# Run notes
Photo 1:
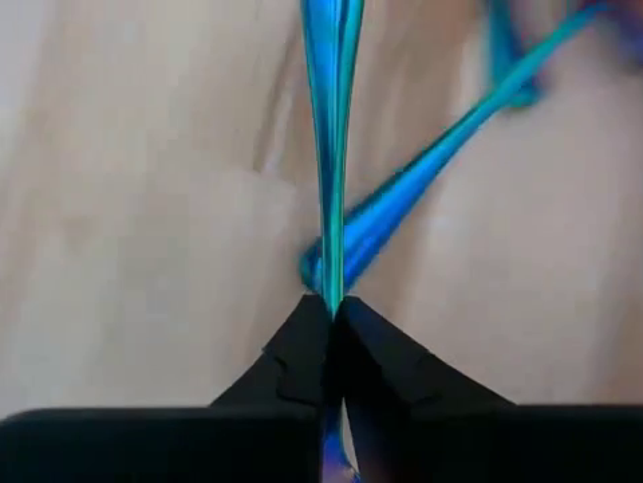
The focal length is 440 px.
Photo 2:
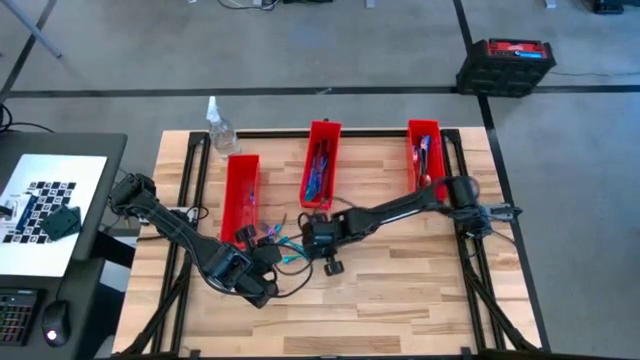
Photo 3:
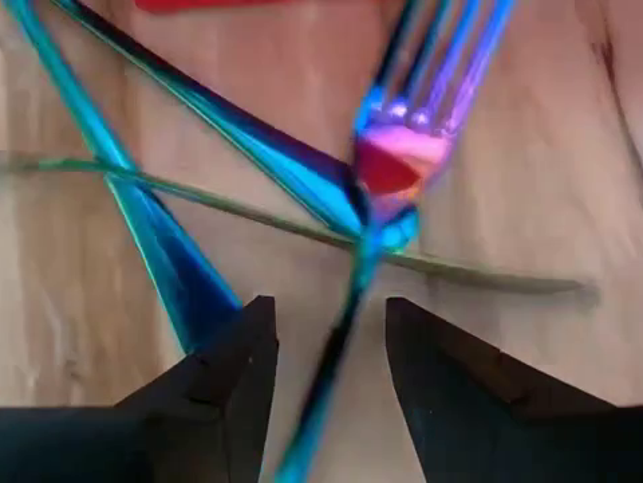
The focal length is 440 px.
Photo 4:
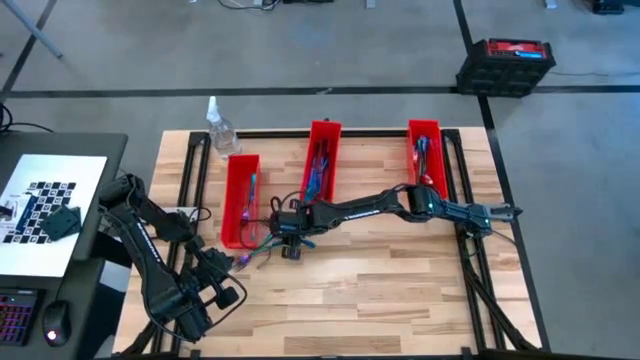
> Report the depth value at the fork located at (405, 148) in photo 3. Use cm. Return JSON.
{"result_cm": 11.0}
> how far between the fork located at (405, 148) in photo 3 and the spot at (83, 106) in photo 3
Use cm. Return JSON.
{"result_cm": 7.9}
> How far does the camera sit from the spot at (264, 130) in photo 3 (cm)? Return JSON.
{"result_cm": 10.5}
